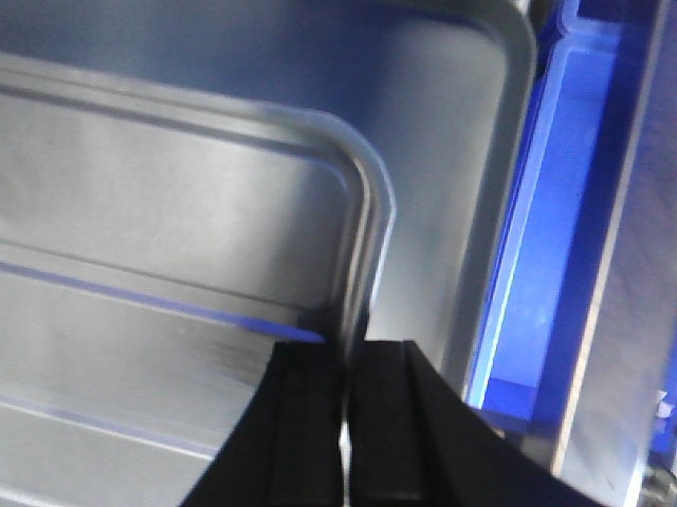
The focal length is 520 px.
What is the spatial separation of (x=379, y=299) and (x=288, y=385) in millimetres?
80

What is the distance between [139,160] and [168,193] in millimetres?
11

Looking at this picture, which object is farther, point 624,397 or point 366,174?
point 624,397

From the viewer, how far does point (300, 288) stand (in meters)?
0.130

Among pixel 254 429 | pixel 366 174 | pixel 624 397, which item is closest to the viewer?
pixel 254 429

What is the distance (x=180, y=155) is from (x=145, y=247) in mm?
26

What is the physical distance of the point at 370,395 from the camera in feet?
0.308

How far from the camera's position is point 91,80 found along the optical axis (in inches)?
5.05

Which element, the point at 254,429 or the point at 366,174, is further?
the point at 366,174

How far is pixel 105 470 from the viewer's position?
0.161m

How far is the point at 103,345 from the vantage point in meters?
0.146

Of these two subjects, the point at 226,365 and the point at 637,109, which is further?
the point at 637,109

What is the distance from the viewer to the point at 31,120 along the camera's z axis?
138mm

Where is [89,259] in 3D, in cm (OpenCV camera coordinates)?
(-6.6, 0.6, 14.1)

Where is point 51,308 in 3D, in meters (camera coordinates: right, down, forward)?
(-0.079, 0.020, 0.146)

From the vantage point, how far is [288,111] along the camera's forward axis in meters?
0.123

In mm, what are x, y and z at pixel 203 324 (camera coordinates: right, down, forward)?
(-35, 23, 138)

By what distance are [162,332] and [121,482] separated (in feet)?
0.184

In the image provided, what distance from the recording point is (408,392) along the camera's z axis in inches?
3.76

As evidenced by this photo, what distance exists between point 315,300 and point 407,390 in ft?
0.131

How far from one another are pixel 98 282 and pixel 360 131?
0.327 ft

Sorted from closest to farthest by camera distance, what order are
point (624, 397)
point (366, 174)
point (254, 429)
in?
point (254, 429) → point (366, 174) → point (624, 397)

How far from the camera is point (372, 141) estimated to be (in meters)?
0.188
